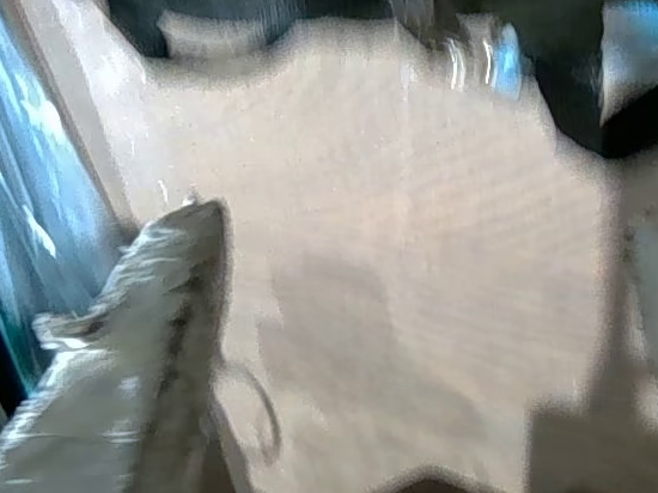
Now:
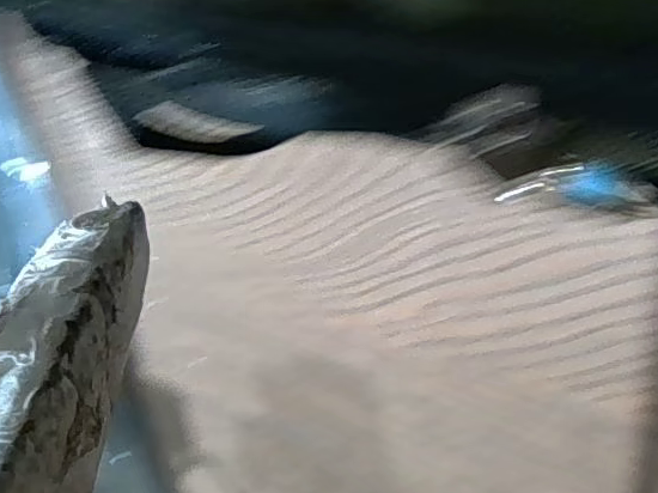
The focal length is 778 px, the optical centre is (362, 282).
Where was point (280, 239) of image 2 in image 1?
[281, 152]
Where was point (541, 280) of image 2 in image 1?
[510, 160]
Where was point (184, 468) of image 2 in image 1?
[219, 374]
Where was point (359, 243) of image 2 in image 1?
[351, 146]
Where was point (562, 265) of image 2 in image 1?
[527, 144]
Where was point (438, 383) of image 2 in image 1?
[431, 265]
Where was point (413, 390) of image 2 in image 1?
[410, 275]
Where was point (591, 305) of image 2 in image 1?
[554, 177]
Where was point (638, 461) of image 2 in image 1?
[606, 311]
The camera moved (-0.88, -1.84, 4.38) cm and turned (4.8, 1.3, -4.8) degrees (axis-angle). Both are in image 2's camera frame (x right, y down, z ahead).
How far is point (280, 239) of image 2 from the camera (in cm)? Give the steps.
In image 1: (281, 152)
Lens distortion: small
Corrected for the turn = (281, 152) rotated by (-4.8, -1.3, 4.8) degrees = (272, 211)
Disparity in y = 211 − 239 = -28 px
Pixels from centre = 211 − 282 = -71 px
Depth = (focal length × move down − pixels from centre × move ahead) / disparity = (778 × (-1.84) − (-71) × 4.38) / (-28) = (-1431.52 − (-310.98)) / (-28) = -1120.54 / (-28) = 40.0 cm
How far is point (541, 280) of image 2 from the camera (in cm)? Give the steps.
In image 1: (510, 160)
Lens distortion: small
Corrected for the turn = (510, 160) rotated by (-4.8, -1.3, 4.8) degrees = (497, 238)
Disparity in x = 497 − 541 = -44 px
Pixels from centre = 497 − 362 = 135 px
Depth = (focal length × move right − pixels from centre × move ahead) / disparity = (778 × (-0.88) − 135 × 4.38) / (-44) = (-684.64 − 591.3) / (-44) = -1275.94 / (-44) = 29.0 cm
